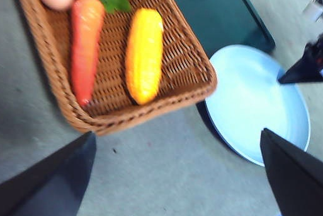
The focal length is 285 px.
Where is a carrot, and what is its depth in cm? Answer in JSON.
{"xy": [85, 52], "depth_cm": 32.9}
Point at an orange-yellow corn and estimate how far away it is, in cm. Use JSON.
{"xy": [143, 55], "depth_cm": 34.8}
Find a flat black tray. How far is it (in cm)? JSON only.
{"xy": [218, 18], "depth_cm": 54.7}
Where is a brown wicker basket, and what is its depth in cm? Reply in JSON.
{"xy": [155, 105], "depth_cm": 31.1}
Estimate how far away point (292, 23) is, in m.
0.68
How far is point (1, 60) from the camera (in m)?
0.32
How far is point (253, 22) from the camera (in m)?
0.60
